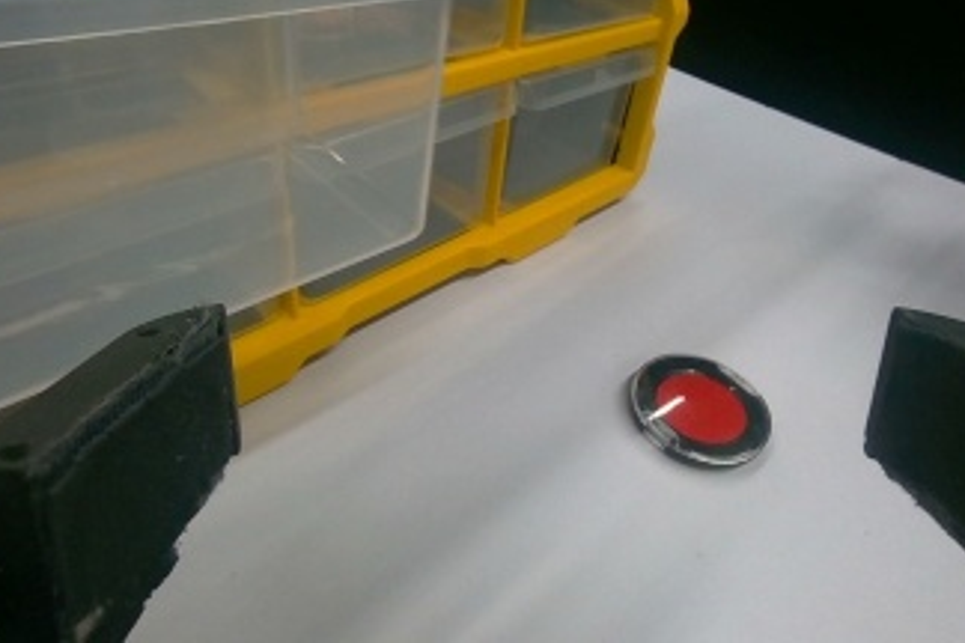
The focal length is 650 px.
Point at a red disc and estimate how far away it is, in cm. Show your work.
Location: (701, 412)
Edge pixels: (660, 388), (742, 429)
Size in the image = √((742 - 660)² + (429 - 388)²) = 92 px
Actual size ≈ 3.9 cm
Depth = focal length · actual size / size in the image = 650 · 3.9 / 92 = 27.6 cm
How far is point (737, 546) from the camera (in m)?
0.248
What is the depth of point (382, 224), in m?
0.163
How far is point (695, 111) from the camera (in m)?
0.580
